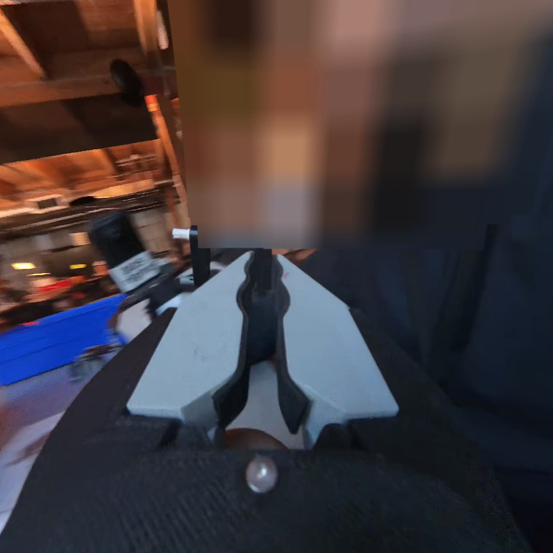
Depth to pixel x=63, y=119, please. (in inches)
129.5 inches.
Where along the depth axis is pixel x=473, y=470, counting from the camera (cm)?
Roughly 5.5 centimetres.
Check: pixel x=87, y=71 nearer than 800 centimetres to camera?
yes
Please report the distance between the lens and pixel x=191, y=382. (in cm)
6.8 centimetres, roughly.
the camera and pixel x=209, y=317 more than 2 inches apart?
yes
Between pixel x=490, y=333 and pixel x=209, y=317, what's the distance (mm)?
I'd say 241 millimetres.
